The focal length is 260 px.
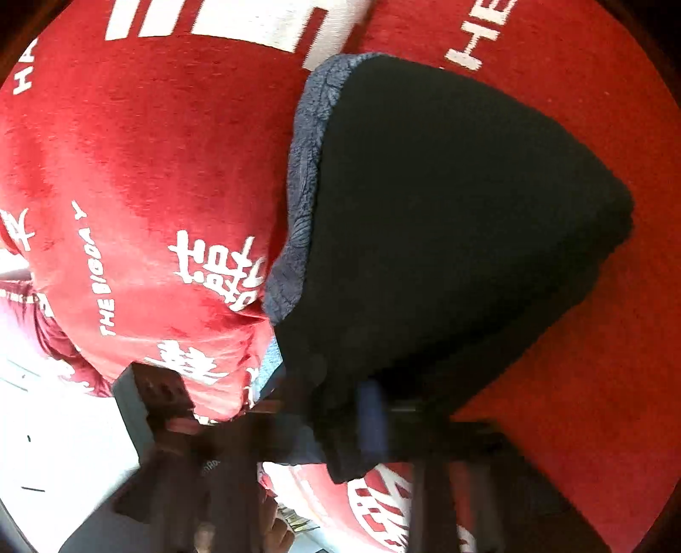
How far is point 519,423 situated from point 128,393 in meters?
0.231

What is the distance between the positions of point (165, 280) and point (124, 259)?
0.248ft

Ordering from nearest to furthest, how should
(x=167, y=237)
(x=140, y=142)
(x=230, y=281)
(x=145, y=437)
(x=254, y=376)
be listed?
(x=145, y=437) → (x=140, y=142) → (x=167, y=237) → (x=230, y=281) → (x=254, y=376)

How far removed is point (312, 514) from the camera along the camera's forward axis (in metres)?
0.451

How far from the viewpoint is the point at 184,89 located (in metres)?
0.140

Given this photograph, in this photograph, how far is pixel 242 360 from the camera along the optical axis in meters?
0.577

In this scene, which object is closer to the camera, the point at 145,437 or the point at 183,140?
the point at 145,437

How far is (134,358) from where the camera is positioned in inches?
19.56

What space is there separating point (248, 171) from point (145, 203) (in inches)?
5.05

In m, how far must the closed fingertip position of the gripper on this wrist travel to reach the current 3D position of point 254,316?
0.323

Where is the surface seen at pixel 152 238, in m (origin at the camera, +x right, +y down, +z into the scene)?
(-0.225, -0.064, 0.262)

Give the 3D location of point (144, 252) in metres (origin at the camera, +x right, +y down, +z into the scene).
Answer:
(-0.254, -0.051, 0.280)

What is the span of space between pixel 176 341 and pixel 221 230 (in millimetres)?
304

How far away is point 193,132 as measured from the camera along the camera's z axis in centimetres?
17.3

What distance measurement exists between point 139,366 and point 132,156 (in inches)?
7.73

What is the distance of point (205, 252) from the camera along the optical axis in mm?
295

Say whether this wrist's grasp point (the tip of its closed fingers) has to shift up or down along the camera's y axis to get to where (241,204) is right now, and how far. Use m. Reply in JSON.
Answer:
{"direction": "up", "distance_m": 0.121}

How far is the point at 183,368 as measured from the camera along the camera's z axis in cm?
53.4

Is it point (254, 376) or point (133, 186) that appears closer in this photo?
point (133, 186)

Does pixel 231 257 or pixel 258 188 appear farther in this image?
pixel 231 257

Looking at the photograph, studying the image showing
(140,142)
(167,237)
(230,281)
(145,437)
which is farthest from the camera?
(230,281)

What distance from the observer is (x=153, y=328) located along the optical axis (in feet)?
1.340

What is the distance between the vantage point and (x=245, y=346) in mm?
535

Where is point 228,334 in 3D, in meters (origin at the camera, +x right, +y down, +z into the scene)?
(-0.189, 0.080, 0.435)

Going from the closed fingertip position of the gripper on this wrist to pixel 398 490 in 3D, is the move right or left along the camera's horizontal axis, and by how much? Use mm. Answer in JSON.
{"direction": "right", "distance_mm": 53}

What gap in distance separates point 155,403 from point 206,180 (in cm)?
20.0

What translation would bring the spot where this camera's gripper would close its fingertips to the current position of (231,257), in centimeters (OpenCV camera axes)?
(-12.7, -7.7, 17.2)
